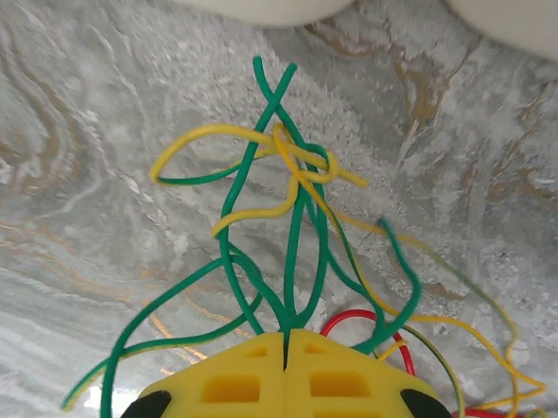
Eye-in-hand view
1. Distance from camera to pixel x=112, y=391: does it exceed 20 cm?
no
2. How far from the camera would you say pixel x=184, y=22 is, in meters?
~0.156 m
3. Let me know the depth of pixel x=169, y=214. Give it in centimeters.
~15.3 cm
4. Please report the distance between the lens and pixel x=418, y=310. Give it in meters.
~0.158 m
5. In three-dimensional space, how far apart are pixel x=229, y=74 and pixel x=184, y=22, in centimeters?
~2.9 cm
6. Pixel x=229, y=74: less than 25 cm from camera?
yes
